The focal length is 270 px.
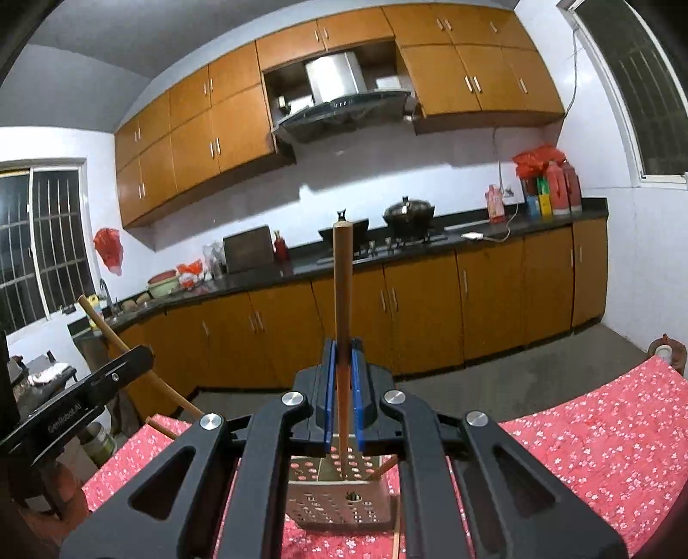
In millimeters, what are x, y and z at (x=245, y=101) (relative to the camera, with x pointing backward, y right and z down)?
(-1355, -635, -1152)

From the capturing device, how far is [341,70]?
1297mm

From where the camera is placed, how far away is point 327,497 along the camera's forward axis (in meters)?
0.195

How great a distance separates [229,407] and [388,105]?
2169 mm

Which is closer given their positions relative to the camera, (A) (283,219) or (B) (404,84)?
(B) (404,84)

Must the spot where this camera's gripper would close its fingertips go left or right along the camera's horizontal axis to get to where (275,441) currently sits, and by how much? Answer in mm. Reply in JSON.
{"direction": "left", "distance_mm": 19}

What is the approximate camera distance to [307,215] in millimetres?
1859

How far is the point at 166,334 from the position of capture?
1.548 meters

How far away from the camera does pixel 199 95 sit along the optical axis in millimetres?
1367

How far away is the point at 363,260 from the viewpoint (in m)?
1.315

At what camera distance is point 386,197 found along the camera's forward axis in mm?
1753

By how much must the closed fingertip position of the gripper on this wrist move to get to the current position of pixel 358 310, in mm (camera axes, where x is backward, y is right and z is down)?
(-1245, 75, 125)

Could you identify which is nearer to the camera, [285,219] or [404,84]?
[404,84]

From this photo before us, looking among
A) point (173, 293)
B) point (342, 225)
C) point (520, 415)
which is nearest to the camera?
point (342, 225)

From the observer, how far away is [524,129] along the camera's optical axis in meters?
1.457

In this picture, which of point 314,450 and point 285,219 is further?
point 285,219

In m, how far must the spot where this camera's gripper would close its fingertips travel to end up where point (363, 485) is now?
0.155

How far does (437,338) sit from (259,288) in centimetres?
101.4

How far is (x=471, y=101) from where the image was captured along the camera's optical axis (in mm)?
1189

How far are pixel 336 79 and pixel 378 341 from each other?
1.608m

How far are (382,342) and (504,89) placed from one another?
1765 millimetres

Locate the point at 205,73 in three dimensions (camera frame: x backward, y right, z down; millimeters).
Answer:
(-1314, -1020, -1524)

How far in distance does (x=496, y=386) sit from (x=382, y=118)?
176.7 cm

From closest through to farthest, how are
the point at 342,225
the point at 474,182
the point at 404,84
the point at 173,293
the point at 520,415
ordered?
the point at 342,225 < the point at 520,415 < the point at 404,84 < the point at 474,182 < the point at 173,293

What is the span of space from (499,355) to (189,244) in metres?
2.530

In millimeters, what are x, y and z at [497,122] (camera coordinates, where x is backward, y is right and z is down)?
(-1385, 1075, -1098)

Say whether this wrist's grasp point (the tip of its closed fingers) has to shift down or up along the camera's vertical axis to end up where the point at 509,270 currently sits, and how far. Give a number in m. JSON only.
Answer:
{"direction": "up", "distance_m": 0.083}
